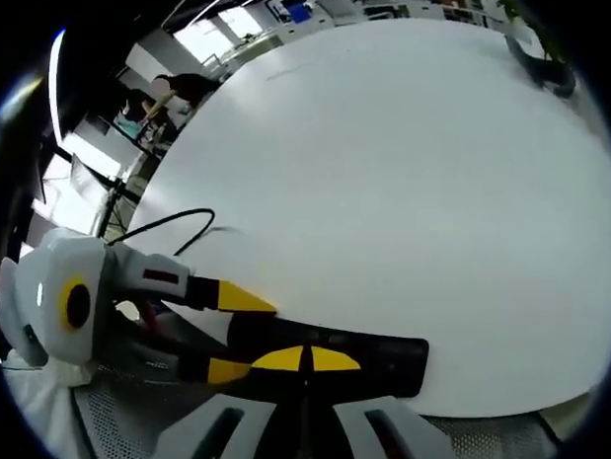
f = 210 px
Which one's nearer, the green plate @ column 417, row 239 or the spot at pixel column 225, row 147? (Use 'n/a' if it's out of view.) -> n/a
Please report the distance between the lens and the spot at pixel column 294, row 141. Give it in millimetres. -> Approximately 248 millimetres.
Locate the remote with one point. (Use 'n/a' if it's out of view.) -> column 382, row 358
From this vantage point, how far off is the spot at pixel column 447, row 239? Give it in millimetres. -> Approximately 123 millimetres.
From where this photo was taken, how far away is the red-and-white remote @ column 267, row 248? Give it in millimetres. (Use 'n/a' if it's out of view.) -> n/a
